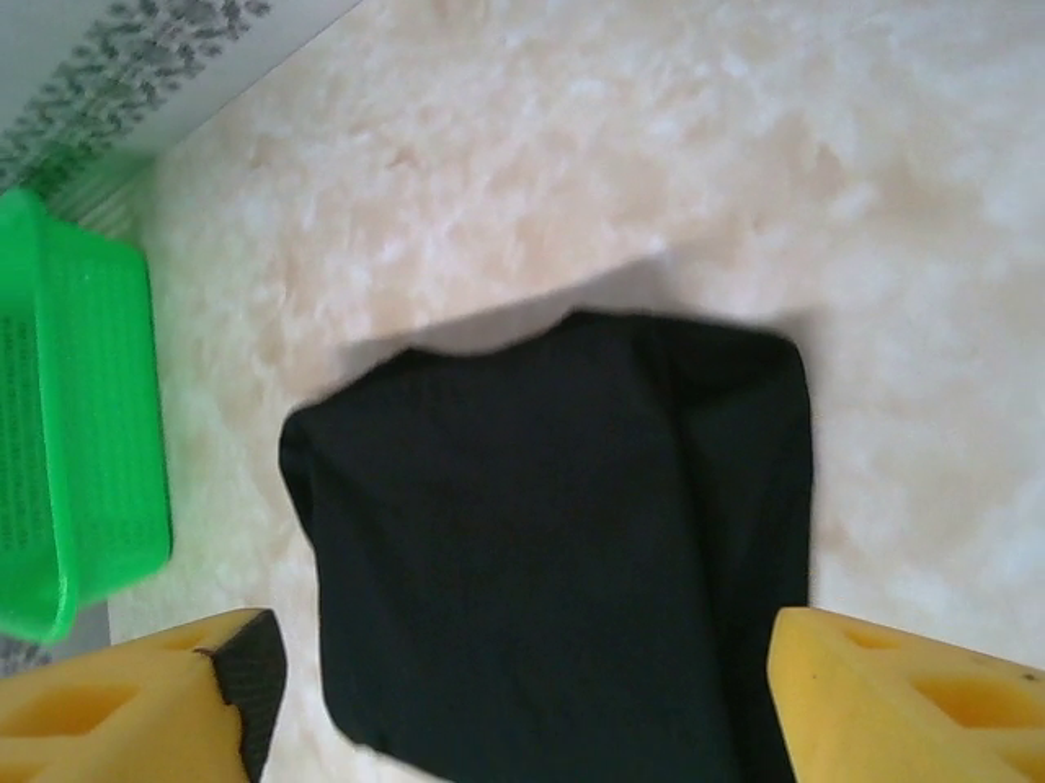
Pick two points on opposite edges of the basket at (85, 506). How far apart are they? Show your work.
True size ≈ 30.7 cm
Edges: (85, 232), (85, 604)
Apparent size = 604 - 232 = 372 px
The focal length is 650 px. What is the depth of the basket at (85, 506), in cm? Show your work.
Depth = focal length · true size / apparent size = 650 · 30.7 / 372 = 53.6 cm
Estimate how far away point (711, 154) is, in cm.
27.5
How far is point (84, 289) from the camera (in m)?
0.528
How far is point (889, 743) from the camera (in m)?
0.065
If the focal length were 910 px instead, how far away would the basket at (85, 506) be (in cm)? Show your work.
Depth = focal length · true size / apparent size = 910 · 30.7 / 372 = 75.1 cm
